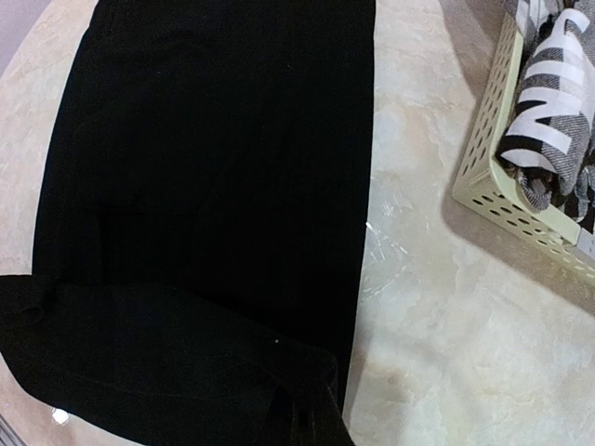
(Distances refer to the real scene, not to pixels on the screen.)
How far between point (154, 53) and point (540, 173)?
0.986ft

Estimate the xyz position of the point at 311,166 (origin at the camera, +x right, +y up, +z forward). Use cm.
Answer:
(0.9, 3.8, 21.5)

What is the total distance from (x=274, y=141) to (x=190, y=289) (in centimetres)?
12.1

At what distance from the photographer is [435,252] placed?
0.202 meters

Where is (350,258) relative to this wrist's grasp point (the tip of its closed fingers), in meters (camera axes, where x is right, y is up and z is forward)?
(0.033, 0.029, 0.112)

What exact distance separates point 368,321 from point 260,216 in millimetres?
101

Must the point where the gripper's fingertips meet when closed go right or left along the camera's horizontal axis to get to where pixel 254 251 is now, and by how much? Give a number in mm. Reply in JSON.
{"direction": "left", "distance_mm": 31}

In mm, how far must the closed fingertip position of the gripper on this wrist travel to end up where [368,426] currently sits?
144

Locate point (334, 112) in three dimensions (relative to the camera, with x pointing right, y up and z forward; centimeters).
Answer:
(2.5, 7.8, 21.8)

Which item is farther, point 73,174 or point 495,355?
point 73,174

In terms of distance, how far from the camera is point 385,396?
193 millimetres

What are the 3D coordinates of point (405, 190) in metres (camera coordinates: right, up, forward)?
(0.074, 0.021, 0.210)

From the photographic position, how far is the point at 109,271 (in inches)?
8.77

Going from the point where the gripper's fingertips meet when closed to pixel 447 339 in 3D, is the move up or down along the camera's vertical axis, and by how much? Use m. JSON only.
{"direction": "down", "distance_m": 0.029}

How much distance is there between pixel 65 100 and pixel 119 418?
0.310 metres

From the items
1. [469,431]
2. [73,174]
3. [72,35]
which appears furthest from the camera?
[72,35]

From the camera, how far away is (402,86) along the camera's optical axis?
220 mm

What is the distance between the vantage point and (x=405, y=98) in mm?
219

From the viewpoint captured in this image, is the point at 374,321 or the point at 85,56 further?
the point at 85,56

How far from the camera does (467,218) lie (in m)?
0.202

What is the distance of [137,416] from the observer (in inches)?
7.88

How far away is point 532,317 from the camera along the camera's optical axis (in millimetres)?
186

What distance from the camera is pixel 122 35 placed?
0.251 m

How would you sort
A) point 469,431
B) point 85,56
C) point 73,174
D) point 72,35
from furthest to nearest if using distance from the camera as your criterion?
point 72,35 → point 85,56 → point 73,174 → point 469,431

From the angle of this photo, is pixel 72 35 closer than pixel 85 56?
No

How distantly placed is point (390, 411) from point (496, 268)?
0.126 meters

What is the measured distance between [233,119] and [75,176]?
15.5 cm
